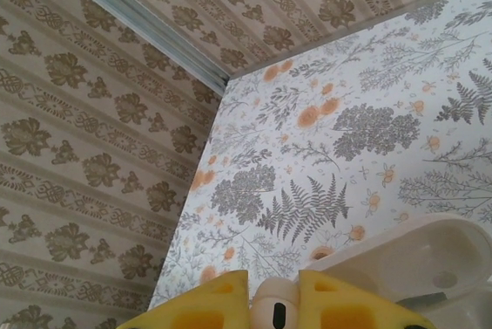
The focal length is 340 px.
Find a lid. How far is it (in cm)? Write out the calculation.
Location: (433, 258)
Edges: (391, 228), (415, 305)
Size in pixels = sqrt((415 - 391)**2 + (305 - 228)**2) = 81 px
Real size ~ 2.2 cm
Distance from the camera = focal length * real size / size in pixels = 340 * 2.2 / 81 = 9.2 cm
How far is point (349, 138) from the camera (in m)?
0.476
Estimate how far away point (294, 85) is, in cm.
62.1
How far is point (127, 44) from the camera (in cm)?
71.1
